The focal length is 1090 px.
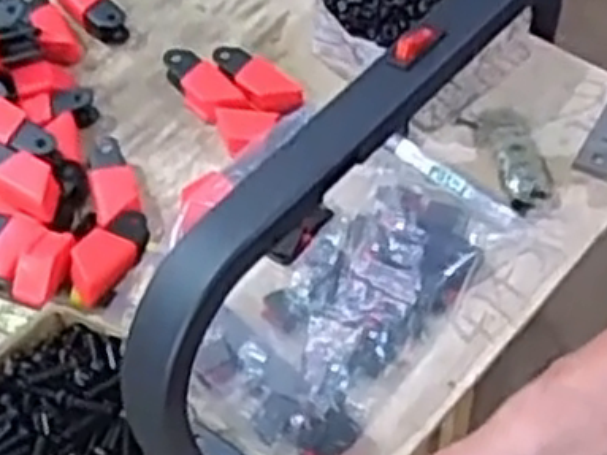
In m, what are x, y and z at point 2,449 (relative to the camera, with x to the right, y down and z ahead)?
(-0.177, 0.131, 0.634)

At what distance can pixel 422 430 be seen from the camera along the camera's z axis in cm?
71.0

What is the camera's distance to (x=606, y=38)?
1872 mm

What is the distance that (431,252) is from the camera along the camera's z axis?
748 millimetres

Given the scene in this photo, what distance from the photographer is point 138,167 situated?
0.850 meters

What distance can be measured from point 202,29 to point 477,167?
0.888 feet

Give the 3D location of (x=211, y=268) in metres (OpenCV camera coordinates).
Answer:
(-0.038, 0.017, 0.450)

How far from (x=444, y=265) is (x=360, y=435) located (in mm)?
132

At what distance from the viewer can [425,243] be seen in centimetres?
74.4

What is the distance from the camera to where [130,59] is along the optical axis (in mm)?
931

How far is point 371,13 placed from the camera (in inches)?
32.27

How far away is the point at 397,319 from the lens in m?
0.709

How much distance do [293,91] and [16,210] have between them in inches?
9.27

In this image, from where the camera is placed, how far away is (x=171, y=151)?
85.8 centimetres

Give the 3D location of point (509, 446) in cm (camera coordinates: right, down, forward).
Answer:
(8.4, 9.0, 44.3)

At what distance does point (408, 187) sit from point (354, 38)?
120 mm
